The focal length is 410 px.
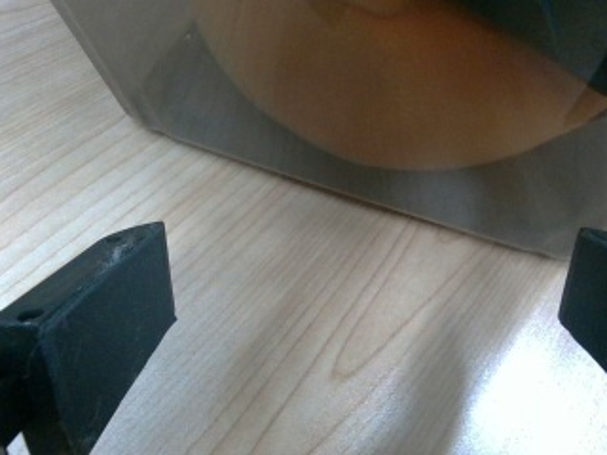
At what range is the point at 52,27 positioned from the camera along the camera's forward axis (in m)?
0.20

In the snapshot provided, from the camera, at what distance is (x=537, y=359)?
0.405ft

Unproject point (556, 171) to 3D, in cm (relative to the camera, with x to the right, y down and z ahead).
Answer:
(6.5, -1.4, 10.2)

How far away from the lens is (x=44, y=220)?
145mm

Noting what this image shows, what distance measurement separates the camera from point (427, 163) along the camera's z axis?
117 millimetres

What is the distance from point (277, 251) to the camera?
0.461 ft

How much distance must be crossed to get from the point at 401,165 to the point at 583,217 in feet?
0.16

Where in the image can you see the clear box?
(458, 143)

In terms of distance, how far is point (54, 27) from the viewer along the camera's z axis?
0.642ft

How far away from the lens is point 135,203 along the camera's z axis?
0.487 ft

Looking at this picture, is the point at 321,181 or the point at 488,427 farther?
the point at 321,181

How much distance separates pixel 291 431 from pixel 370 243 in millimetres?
64

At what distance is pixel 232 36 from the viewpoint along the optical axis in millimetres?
104

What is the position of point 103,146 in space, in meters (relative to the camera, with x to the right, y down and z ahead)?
(-0.076, -0.031, 0.161)

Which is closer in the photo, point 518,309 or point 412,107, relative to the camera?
point 412,107

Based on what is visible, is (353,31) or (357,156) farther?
(357,156)

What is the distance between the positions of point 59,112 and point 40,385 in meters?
0.14

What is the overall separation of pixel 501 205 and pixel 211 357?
3.87 inches
